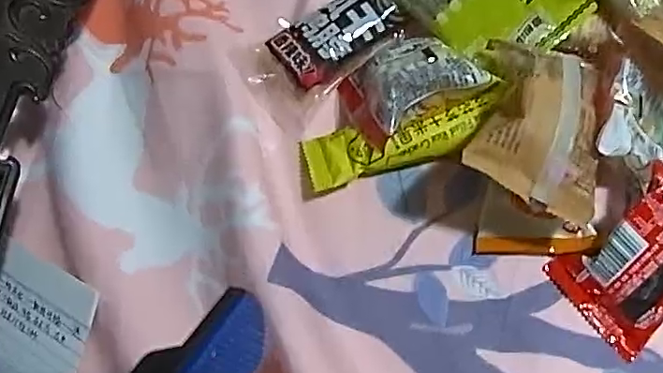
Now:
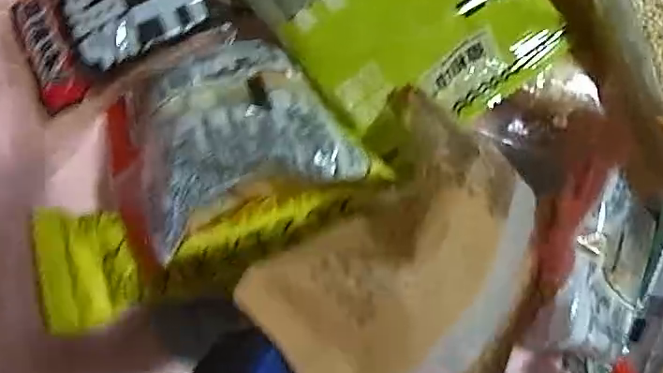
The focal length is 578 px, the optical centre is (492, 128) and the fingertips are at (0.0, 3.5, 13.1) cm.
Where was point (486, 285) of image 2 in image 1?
[563, 112]
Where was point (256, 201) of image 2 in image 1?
[434, 108]
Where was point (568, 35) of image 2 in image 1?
[591, 3]
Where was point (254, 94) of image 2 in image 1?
[427, 55]
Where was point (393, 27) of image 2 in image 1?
[489, 15]
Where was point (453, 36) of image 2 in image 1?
[522, 14]
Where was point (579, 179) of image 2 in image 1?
[605, 70]
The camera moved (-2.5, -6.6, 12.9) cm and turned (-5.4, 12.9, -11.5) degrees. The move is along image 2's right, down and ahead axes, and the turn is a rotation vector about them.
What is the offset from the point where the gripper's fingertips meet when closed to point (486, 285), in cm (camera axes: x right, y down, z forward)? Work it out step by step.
Same point in image 1: (563, 112)
Lens distortion: small
Corrected for the turn = (563, 112) rotated by (5.4, -12.9, 11.5) degrees = (440, 59)
Parallax in y = 59 - 285 = -226 px
Pixels from centre = 59 - 128 = -69 px
Depth = (focal length * move down - pixels from centre * move ahead) / parallax = (578 * (-6.6) - (-69) * 12.9) / (-226) = (-3814.8 - (-890.1)) / (-226) = -2924.7 / (-226) = 12.9 cm
Right of the camera = (x - centre x) * depth / focal length = (486 - 492) * 12.9 / 578 = -0.1 cm
Down from the camera = (y - centre y) * depth / focal length = (285 - 128) * 12.9 / 578 = 3.5 cm
Offset = (right, down, depth) - fingertips = (-0.1, 3.5, 12.9) - (0.0, 3.5, 13.1) = (-0.1, 0.0, -0.2) cm
Between the fingers? yes
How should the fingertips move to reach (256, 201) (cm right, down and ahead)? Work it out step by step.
Same point in image 1: (434, 108)
Lens distortion: noticeable, but triangulation still works here
Corrected for the turn = (434, 108) rotated by (5.4, -12.9, 11.5) degrees = (308, 25)
Parallax in y = 25 - 201 = -176 px
Pixels from centre = 25 - 128 = -103 px
Depth = (focal length * move down - pixels from centre * move ahead) / parallax = (578 * (-6.6) - (-103) * 12.9) / (-176) = (-3814.8 - (-1328.7)) / (-176) = -2486.1 / (-176) = 14.1 cm
Right of the camera ≈ -6.2 cm
Down from the camera ≈ 1.9 cm
Offset = (right, down, depth) - fingertips = (-6.2, 1.9, 14.1) - (0.0, 3.5, 13.1) = (-6.2, -1.6, 1.0) cm
Between the fingers? no
